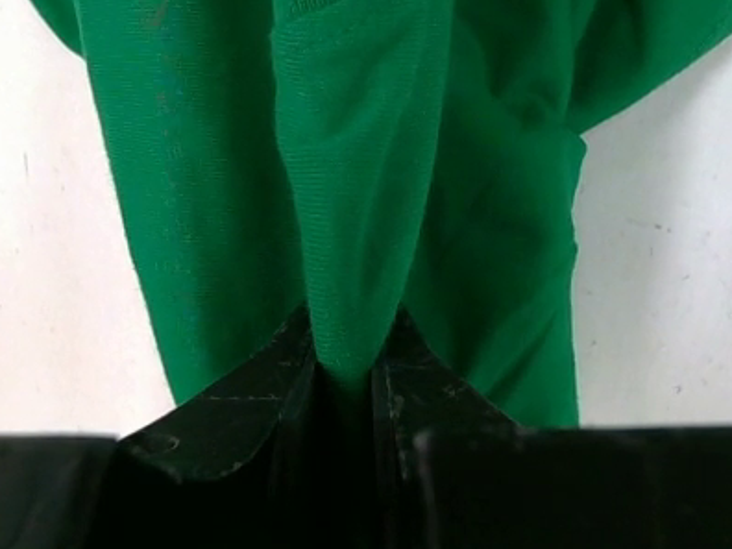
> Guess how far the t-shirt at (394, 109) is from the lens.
114 mm
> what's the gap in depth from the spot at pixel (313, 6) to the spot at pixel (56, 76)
208 mm
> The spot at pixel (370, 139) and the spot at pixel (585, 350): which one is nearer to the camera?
the spot at pixel (370, 139)
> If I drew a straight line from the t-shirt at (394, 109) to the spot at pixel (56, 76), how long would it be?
250 mm
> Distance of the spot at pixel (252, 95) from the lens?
150 mm
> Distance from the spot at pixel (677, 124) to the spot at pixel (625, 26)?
32 mm
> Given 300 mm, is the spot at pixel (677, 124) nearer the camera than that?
yes
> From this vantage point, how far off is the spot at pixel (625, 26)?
188 mm
